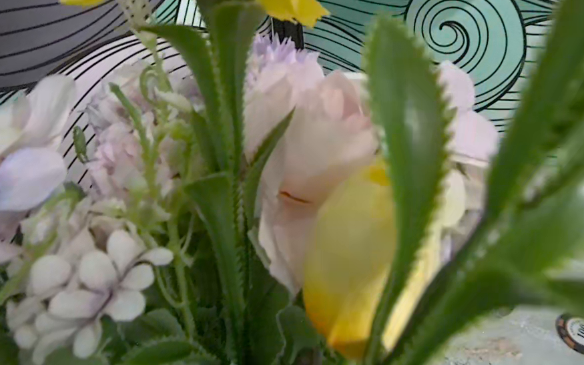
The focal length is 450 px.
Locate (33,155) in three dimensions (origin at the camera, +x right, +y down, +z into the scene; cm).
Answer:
(-6.3, -0.7, 11.9)

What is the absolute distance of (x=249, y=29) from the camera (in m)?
0.094

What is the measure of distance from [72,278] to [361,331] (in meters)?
0.069

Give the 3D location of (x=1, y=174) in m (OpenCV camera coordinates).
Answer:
(-0.067, -0.003, 0.114)

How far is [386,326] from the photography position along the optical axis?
0.088 metres

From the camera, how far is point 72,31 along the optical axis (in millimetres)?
389

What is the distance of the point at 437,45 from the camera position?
50.5 cm

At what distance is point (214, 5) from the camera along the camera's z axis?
89mm

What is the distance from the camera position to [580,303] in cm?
8.6

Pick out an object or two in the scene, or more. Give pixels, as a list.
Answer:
- leafy stem (560, 140)
- yellow tulip (350, 270)
- chip (580, 330)

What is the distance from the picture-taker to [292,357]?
124 millimetres

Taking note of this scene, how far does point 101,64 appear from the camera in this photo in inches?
16.59
